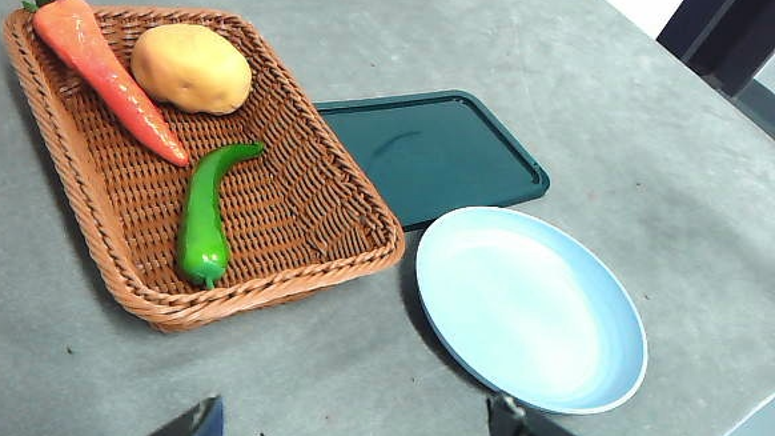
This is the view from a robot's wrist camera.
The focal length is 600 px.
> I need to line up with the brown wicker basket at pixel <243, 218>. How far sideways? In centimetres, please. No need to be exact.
Left 8 cm
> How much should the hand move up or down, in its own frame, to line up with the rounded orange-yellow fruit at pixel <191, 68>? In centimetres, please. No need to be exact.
Up 7 cm
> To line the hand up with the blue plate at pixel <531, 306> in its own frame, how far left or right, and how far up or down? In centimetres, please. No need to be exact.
Right 14 cm; down 12 cm
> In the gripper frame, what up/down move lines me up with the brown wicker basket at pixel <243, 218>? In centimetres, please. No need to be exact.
Down 3 cm
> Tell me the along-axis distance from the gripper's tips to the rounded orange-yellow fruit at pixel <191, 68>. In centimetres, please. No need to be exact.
37 cm
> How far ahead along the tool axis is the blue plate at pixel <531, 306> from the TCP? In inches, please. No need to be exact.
14 in
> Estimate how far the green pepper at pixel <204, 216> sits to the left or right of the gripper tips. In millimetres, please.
Left 100 mm
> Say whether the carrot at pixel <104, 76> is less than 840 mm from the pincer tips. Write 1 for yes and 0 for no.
1
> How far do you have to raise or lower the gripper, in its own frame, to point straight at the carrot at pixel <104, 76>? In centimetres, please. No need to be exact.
Up 6 cm
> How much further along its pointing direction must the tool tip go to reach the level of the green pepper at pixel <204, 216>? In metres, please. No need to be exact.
0.27 m
